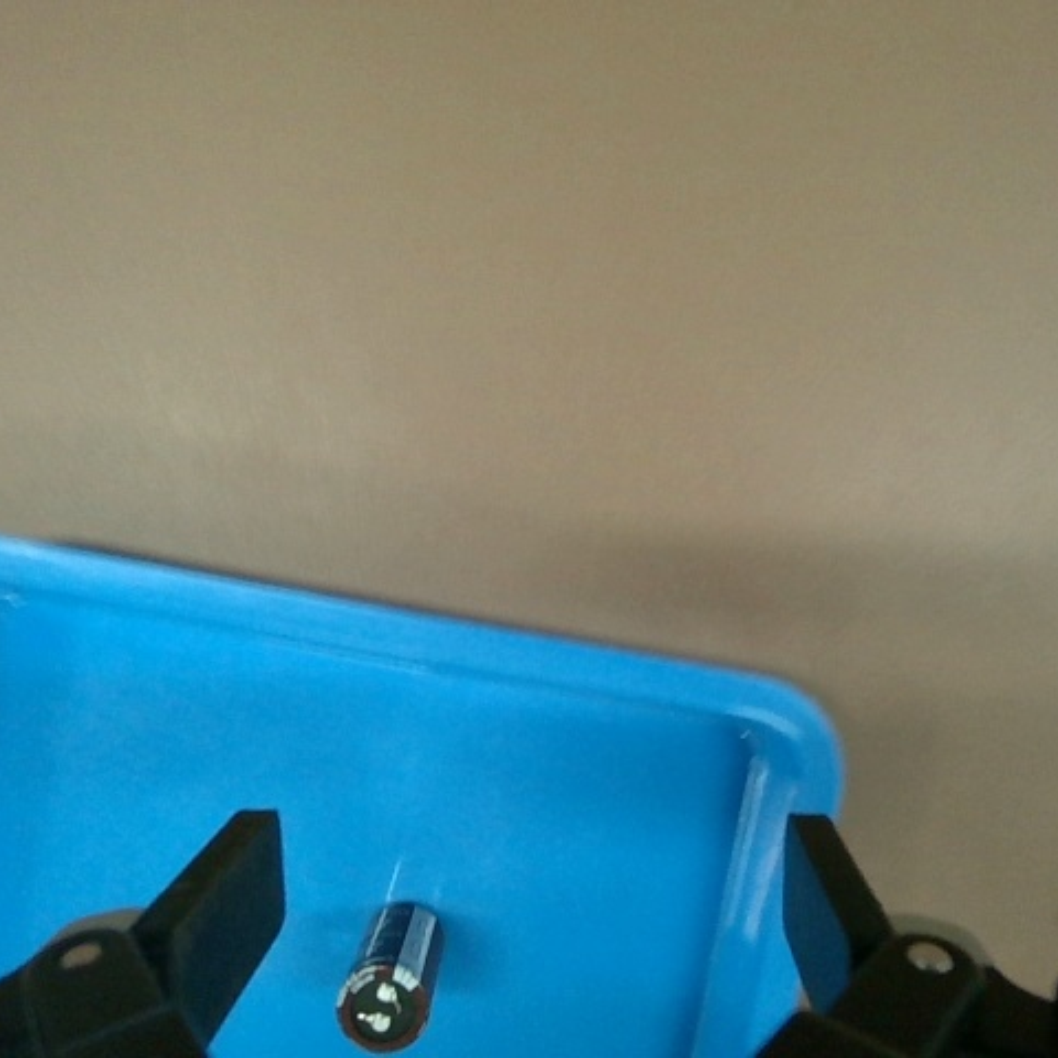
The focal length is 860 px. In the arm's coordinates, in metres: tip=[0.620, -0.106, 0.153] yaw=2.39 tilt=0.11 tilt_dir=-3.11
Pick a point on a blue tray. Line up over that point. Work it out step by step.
Blue tray: at (534, 728)
Spot straight below the gripper: (529, 698)
Offset right in the picture ≈ 0.002 m
Offset up in the picture ≈ -0.012 m
Picture right, in the arm's axes = (cos(yaw), sin(yaw)) = (cos(2.39), sin(2.39)) = (-0.731, 0.683)
Picture up, in the arm's axes = (-sin(yaw), cos(yaw)) = (-0.683, -0.731)
Move = offset right · picture right + offset up · picture up = 0.002 · (-0.731, 0.683) + (-0.012) · (-0.683, -0.731) = (0.007, 0.010) m
Goal = tip + move = (0.620, -0.106) + (0.007, 0.010) = (0.627, -0.096) m
Length of the move = √(0.007² + 0.010²) = 0.012 m
Lined up before moving (within 0.02 m)? 0.012 < 0.02, so yes
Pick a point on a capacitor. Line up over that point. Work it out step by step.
Capacitor: at (389, 973)
Spot straight below the gripper: (529, 698)
Offset right in the picture ≈ -0.047 m
Offset up in the picture ≈ -0.080 m
Picture right, in the arm's axes = (cos(yaw), sin(yaw)) = (cos(2.39), sin(2.39)) = (-0.731, 0.683)
Picture up, in the arm's axes = (-sin(yaw), cos(yaw)) = (-0.683, -0.731)
Move = offset right · picture right + offset up · picture up = -0.047 · (-0.731, 0.683) + (-0.080) · (-0.683, -0.731) = (0.089, 0.026) m
Goal = tip + move = (0.620, -0.106) + (0.089, 0.026) = (0.709, -0.080) m
Length of the move = √(0.089² + 0.026²) = 0.093 m
Lined up before moving (within 0.02 m)? 0.093 ≥ 0.02, so no
